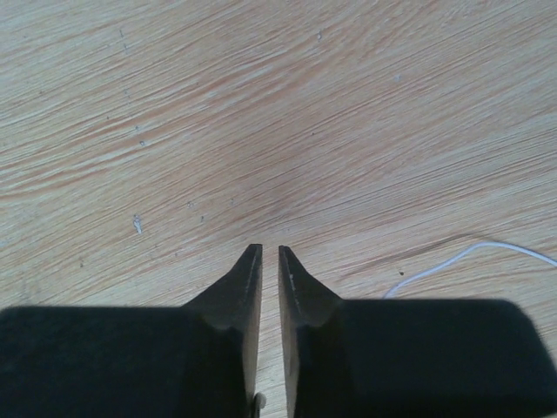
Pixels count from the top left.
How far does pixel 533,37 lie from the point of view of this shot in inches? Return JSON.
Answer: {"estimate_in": 6.0}
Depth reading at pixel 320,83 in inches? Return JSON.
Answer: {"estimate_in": 6.2}
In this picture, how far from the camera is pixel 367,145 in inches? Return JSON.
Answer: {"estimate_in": 6.4}
